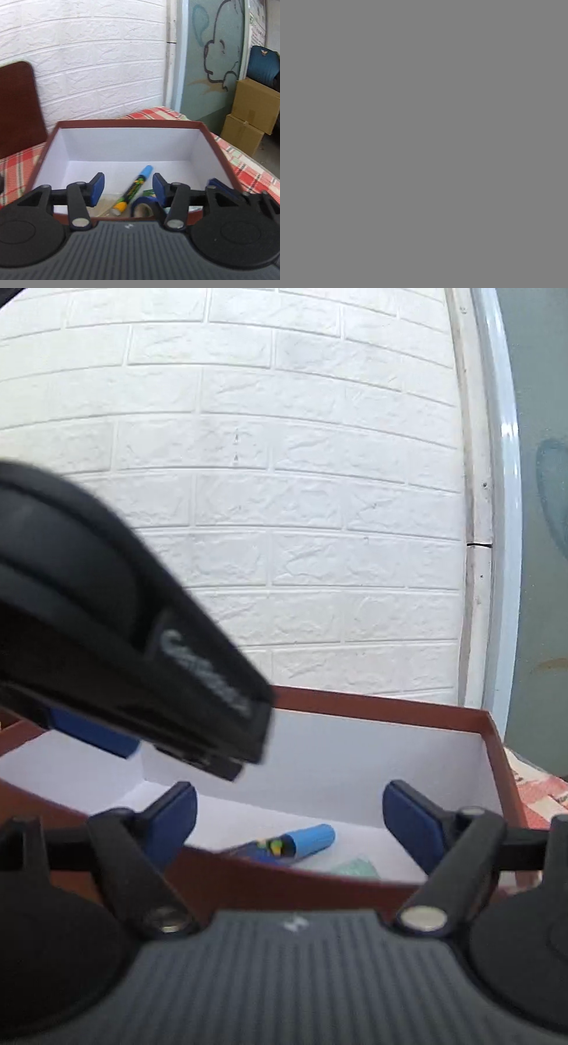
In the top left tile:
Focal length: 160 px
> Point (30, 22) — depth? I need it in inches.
approx. 9.6 inches
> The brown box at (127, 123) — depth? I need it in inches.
approx. 11.6 inches
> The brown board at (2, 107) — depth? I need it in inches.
approx. 11.2 inches
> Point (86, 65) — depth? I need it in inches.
approx. 16.1 inches
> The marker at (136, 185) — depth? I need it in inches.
approx. 11.0 inches
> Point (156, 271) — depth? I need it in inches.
approx. 1.5 inches
